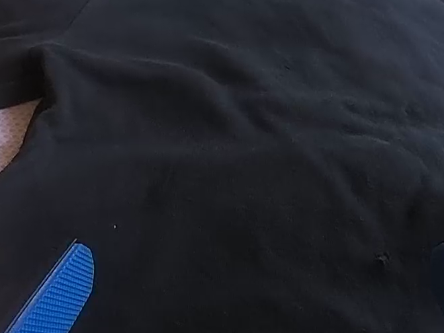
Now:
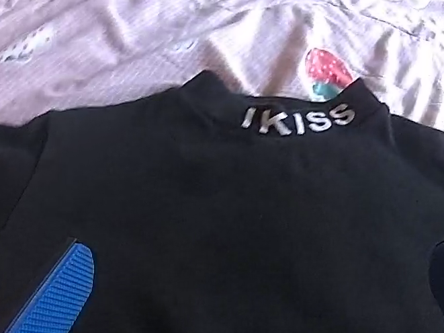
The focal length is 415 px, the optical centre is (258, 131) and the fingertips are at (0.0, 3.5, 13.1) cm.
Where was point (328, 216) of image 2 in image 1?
out of view
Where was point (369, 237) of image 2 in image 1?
[376, 12]
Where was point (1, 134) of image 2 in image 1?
out of view
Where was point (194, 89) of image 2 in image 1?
out of view
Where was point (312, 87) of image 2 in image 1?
out of view
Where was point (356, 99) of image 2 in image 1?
out of view
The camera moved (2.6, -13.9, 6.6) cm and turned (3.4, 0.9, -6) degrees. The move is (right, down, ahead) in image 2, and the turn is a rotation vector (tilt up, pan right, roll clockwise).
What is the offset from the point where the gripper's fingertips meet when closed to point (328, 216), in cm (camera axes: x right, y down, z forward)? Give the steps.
In image 1: out of view, so can't triangulate
Depth ≈ 26.6 cm
Right of the camera ≈ 4.6 cm
Down from the camera ≈ 5.6 cm
From the fingertips = (right, down, depth) - fingertips = (4.6, 5.6, 26.6) - (0.0, 3.5, 13.1) = (4.6, 2.1, 13.5) cm
Would closing now pinch that exact spot? no
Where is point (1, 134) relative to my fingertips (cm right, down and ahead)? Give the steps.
In image 1: out of view, so can't triangulate
Depth ≈ 25.2 cm
Right of the camera ≈ -18.2 cm
Down from the camera ≈ 0.2 cm
From the fingertips = (right, down, depth) - fingertips = (-18.2, 0.2, 25.2) - (0.0, 3.5, 13.1) = (-18.2, -3.3, 12.1) cm
Would closing now pinch that exact spot? no
